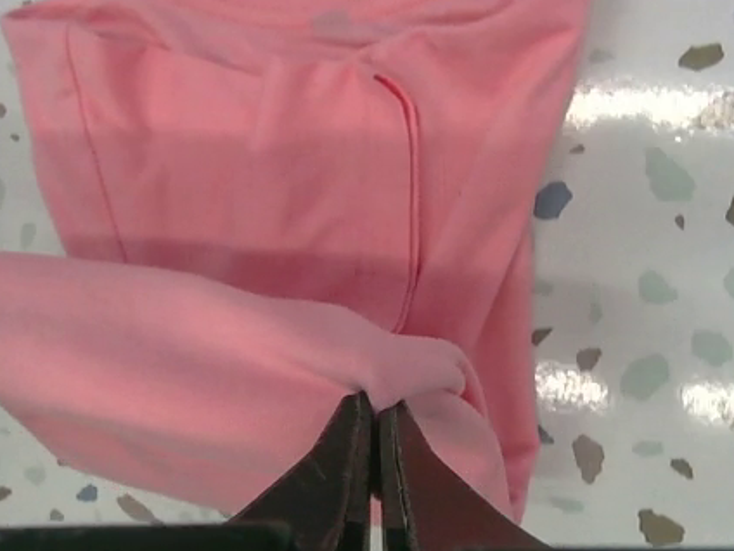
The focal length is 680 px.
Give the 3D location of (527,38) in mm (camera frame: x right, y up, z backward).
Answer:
(56, 82, -242)

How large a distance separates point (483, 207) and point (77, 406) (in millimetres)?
154

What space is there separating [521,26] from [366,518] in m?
0.201

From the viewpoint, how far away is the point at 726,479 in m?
0.253

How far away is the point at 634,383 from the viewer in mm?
258

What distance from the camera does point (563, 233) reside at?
0.258m

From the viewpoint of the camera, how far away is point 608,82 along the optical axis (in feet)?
0.805

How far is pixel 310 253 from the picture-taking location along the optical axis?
283mm

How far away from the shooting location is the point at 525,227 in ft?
0.839

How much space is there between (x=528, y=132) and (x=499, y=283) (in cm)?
5.6

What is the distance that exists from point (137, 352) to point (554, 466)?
0.581 feet

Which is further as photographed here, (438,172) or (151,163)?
(151,163)

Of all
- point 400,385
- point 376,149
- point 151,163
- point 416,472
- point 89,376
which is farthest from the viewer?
point 151,163

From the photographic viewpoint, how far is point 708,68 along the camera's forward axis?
0.234 metres

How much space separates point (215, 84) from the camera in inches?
11.31

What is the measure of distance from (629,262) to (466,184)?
6.7 centimetres

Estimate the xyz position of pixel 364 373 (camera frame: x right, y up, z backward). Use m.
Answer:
(-0.001, -0.022, -0.149)

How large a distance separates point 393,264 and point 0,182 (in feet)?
0.678

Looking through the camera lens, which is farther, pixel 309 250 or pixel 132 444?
pixel 309 250

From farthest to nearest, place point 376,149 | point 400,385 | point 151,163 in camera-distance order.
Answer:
point 151,163 → point 376,149 → point 400,385

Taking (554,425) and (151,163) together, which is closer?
(554,425)

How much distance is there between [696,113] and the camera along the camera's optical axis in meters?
0.237

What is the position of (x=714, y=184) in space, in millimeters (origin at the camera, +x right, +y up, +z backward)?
(122, 32, -239)
